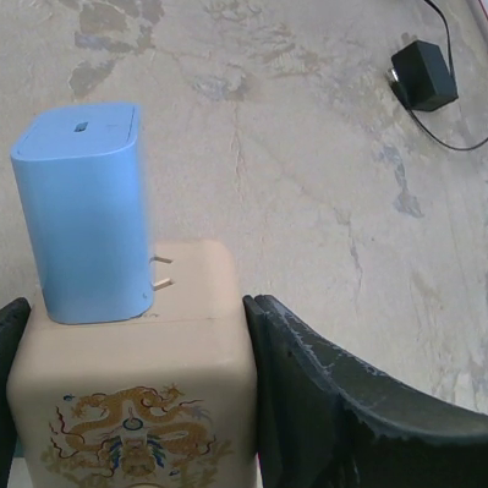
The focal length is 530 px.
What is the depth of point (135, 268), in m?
0.118
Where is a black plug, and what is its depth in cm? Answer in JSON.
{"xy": [421, 77], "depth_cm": 40.8}
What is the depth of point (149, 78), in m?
0.276
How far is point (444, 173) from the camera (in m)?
0.417
